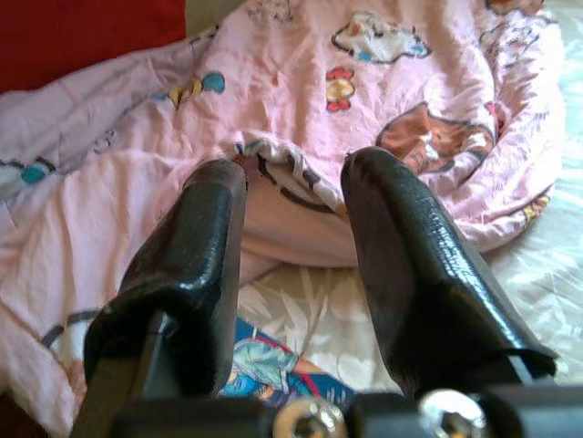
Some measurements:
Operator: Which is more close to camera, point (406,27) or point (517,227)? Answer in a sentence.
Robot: It looks like point (517,227) is nearer.
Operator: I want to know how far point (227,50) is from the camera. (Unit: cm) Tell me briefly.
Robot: Maybe 66.3 cm.
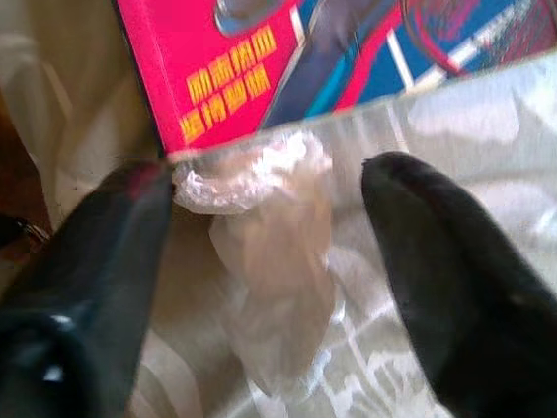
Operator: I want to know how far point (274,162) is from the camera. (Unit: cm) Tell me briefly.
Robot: Maybe 10.5 cm.
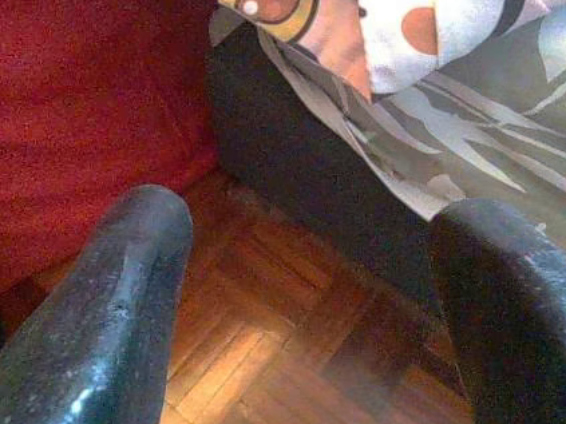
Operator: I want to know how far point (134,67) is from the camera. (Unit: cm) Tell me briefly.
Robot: Maybe 52.6 cm.
